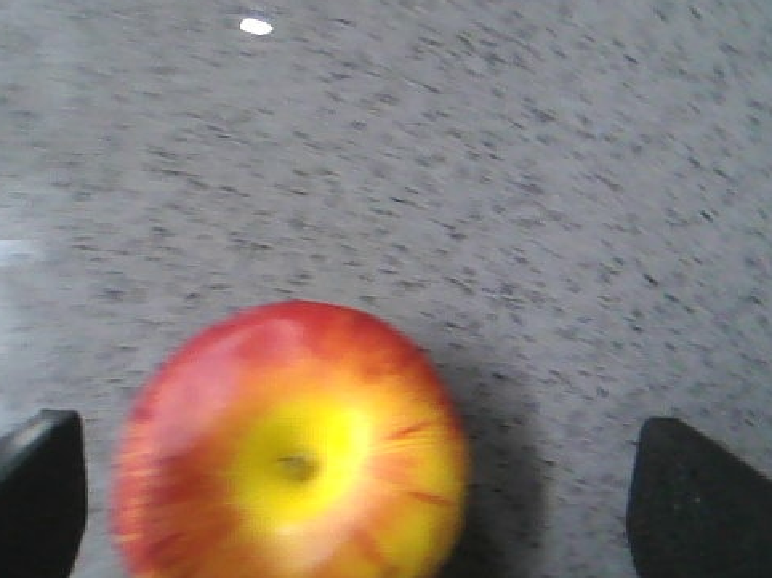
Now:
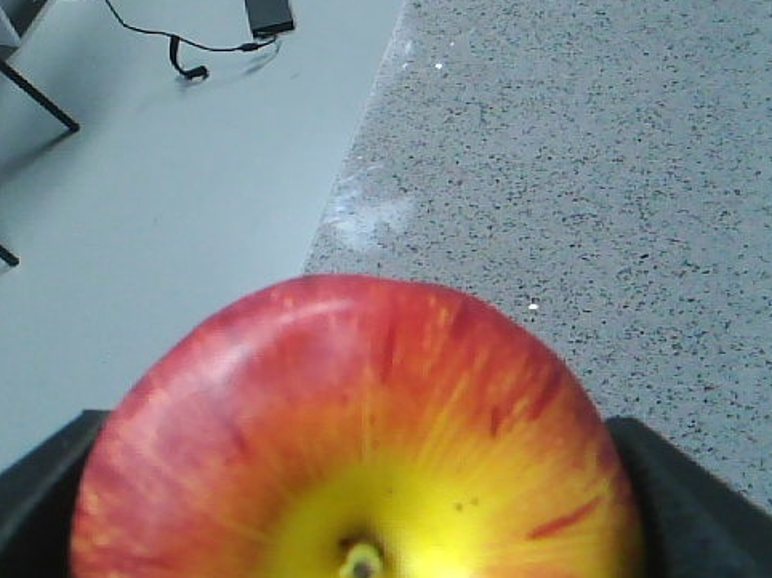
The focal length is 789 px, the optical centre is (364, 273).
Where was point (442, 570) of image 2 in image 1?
moved
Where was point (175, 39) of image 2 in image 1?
out of view
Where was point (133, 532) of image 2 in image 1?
moved
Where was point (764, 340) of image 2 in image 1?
[626, 25]
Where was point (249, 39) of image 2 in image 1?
out of view
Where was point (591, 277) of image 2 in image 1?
out of view
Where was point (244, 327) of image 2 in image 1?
moved
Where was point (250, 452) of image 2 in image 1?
moved
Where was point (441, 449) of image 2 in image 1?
moved
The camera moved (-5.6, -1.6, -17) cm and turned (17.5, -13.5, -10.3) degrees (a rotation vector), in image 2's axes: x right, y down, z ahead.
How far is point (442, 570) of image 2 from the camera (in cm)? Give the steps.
Match in image 1: it moved, so can't triangulate
Depth by eye ≈ 9.1 cm
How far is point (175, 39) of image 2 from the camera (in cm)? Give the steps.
Match in image 1: out of view, so can't triangulate
Depth by eye ≈ 185.7 cm
